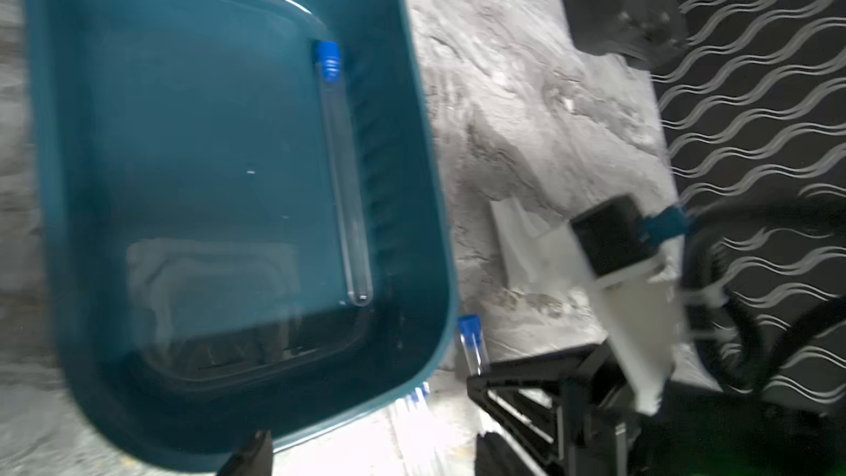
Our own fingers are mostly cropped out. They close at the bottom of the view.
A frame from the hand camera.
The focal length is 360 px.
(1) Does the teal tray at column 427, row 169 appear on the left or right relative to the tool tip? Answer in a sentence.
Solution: That's right.
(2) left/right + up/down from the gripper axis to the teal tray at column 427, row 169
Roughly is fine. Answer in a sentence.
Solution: Go 3 cm to the right and 4 cm up.
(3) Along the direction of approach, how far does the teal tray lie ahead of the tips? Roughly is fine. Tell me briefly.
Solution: 14 cm or so.
